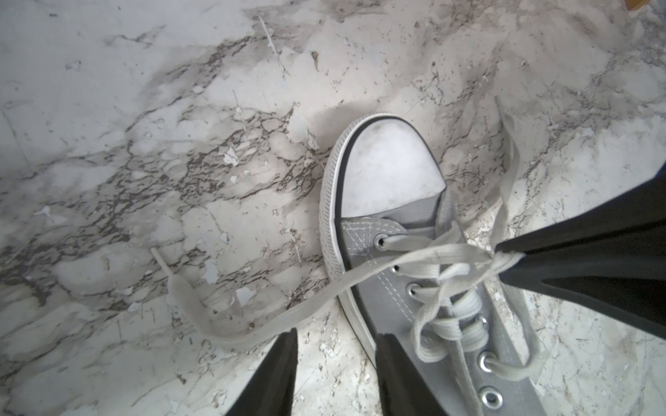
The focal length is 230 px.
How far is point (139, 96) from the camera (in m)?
0.137
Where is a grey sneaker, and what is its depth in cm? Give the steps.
Pixel: (387, 207)
Edges: (345, 312), (485, 252)
Size in the image = sqrt((485 - 345)^2 + (312 - 252)^2) = 152 px
Real size: about 8.0 cm
Distance from the camera = focal length * real size / size in the image = 230 * 8.0 / 152 = 12.1 cm
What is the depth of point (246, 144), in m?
0.150
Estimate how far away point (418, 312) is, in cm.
12.8
